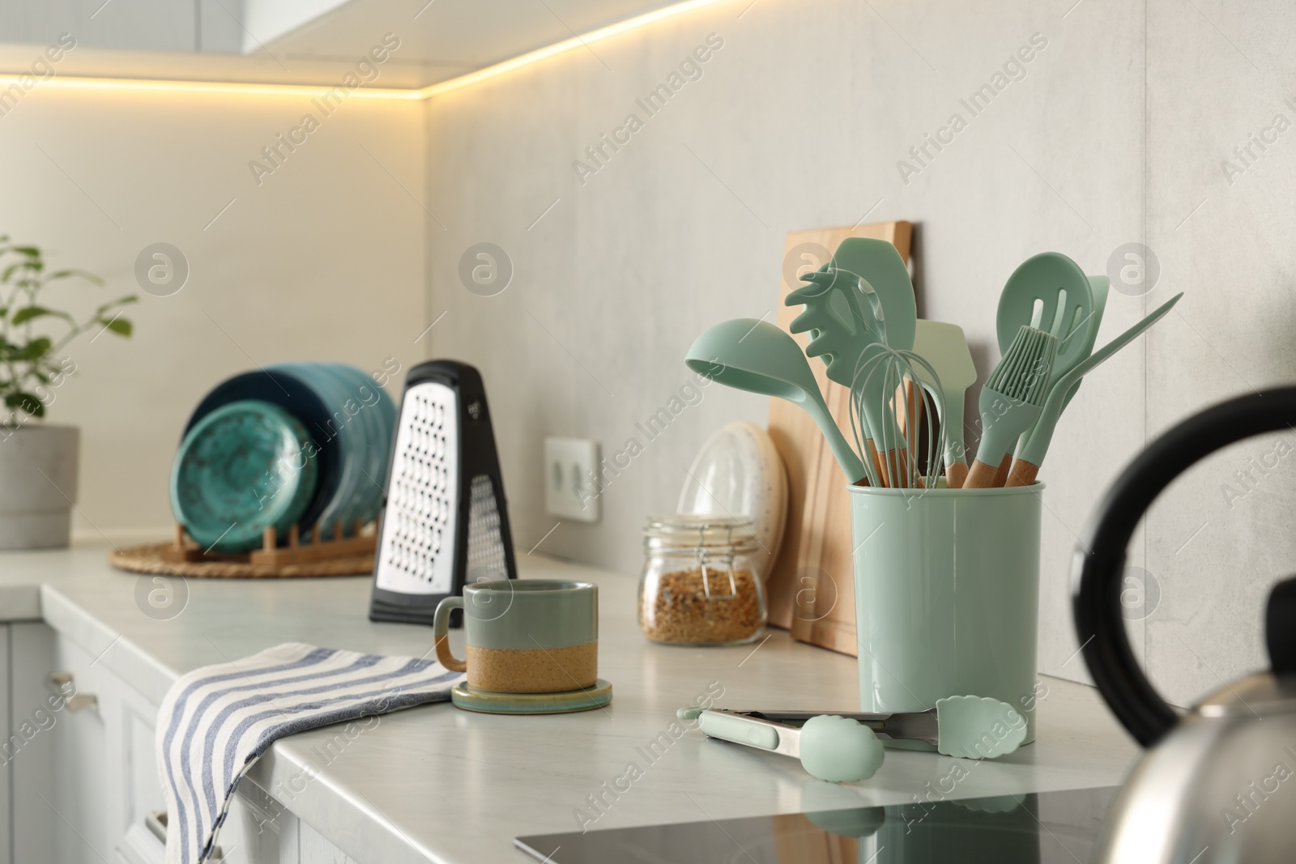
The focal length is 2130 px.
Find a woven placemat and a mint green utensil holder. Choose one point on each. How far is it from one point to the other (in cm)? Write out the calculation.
Woven placemat: at (232, 569), depth ≈ 209.7 cm
Mint green utensil holder: at (946, 597), depth ≈ 135.3 cm
Difference across the image ≈ 59.8 cm
Depth difference = 209.7 - 135.3 = 74.4 cm
Straight-line distance = sqrt(difference across the image^2 + depth difference^2) = sqrt(59.8^2 + 74.4^2) = 95.5 cm
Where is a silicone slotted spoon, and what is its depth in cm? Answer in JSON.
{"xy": [1050, 310], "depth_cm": 135.9}
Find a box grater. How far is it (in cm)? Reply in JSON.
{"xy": [440, 498], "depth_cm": 186.8}
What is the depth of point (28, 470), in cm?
228.8
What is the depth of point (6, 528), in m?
2.28
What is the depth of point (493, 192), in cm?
240.4
